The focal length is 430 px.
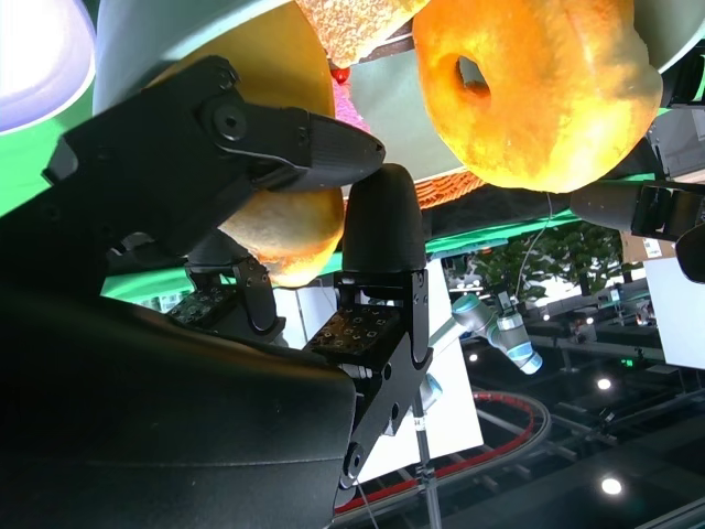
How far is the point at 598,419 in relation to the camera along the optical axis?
456.3 centimetres

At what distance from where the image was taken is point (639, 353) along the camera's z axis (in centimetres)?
541.3

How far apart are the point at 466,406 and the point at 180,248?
2.252 metres

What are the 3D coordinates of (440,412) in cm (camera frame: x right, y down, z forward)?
(39.1, 73.8, 209.0)

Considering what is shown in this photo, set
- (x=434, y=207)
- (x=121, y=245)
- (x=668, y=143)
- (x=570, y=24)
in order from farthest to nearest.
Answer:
(x=668, y=143) → (x=434, y=207) → (x=570, y=24) → (x=121, y=245)

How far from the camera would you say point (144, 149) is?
68 millimetres

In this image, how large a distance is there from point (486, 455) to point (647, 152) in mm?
4297

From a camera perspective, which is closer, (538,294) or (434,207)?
(434,207)

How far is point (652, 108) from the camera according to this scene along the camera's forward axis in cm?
13.8

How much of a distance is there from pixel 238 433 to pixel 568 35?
5.42 inches

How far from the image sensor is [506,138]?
0.169 meters

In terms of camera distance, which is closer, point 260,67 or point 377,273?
point 260,67

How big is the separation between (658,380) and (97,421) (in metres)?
6.143

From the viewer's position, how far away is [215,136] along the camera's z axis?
74 mm

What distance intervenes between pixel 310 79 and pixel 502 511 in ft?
14.324

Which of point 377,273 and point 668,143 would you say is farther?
point 668,143

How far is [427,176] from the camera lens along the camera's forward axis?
25.0 cm

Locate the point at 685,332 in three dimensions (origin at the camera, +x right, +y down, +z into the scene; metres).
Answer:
(1.885, 0.400, 2.434)

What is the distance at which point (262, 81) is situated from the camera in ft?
0.315

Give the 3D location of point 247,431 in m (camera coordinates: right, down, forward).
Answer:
(-0.017, 0.025, 0.063)

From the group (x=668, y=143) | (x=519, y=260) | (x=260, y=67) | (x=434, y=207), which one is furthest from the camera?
(x=519, y=260)

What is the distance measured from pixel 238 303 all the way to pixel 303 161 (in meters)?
0.064

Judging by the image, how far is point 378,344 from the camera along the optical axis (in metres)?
0.113
